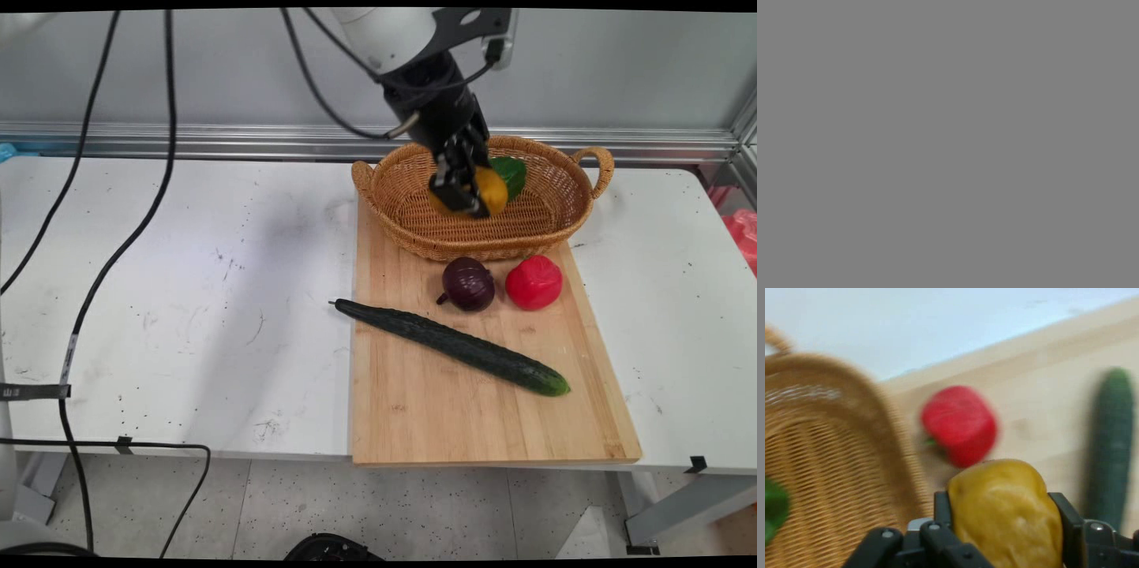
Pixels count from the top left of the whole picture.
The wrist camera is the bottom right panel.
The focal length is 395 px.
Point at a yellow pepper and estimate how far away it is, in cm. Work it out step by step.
Pixel: (1006, 514)
Edges: (954, 527), (1058, 511)
Span in pixels = sqrt((1058 - 954)^2 + (527 - 511)^2) = 105 px
Physical span: about 4.1 cm
Distance from the camera = focal length * physical span / span in pixels = 395 * 4.1 / 105 = 15.4 cm
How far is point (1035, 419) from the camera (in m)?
0.41
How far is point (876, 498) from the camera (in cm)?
40.1
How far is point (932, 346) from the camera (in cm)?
44.5
